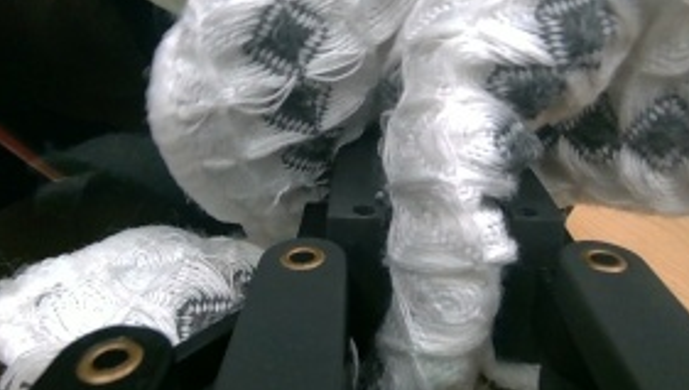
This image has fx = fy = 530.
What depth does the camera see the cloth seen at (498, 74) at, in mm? Roughly 71 millimeters from the viewpoint.
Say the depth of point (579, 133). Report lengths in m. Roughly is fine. Close to 0.09 meters.
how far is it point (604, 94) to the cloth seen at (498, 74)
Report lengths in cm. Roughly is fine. About 2 centimeters apart.
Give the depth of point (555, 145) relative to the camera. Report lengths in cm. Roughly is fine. Roughly 9 centimeters from the viewpoint.
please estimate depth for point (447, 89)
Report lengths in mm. Roughly 73 millimeters from the viewpoint.
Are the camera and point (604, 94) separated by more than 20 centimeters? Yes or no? no
